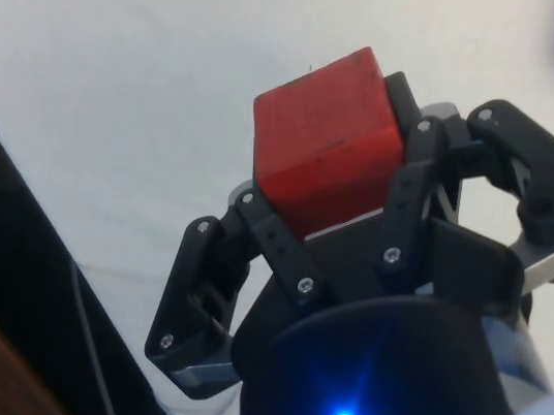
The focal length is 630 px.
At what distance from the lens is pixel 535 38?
47.9 cm

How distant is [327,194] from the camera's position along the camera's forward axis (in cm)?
18.1

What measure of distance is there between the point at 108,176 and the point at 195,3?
0.686 ft

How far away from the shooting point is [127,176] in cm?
60.6

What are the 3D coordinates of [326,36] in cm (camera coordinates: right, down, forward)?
(3.8, -13.1, 48.6)

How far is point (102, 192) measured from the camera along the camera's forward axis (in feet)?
2.049

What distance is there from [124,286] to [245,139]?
0.276 meters

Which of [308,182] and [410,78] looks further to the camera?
[410,78]

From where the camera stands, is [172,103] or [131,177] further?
[131,177]

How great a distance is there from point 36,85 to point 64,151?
0.242ft

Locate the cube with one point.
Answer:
(328, 140)

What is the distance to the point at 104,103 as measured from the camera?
0.544 metres

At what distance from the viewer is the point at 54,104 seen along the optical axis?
1.803 ft

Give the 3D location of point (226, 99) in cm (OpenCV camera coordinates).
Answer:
(-4.3, -9.2, 53.3)

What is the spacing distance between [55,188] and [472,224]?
0.415 metres

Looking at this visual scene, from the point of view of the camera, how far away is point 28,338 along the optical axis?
1.043 metres

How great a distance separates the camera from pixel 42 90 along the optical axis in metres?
0.538

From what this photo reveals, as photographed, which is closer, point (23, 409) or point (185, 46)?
point (185, 46)
